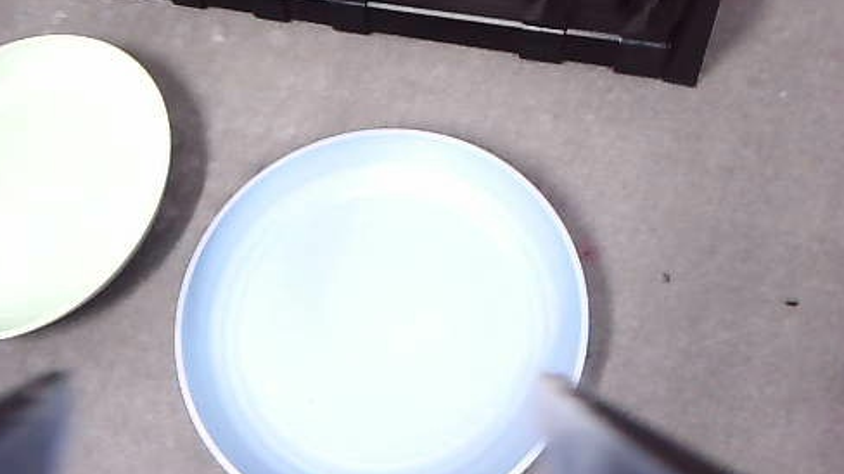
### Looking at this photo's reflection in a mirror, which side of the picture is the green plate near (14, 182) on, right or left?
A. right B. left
A.

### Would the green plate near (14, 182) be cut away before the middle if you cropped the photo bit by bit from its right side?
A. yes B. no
B.

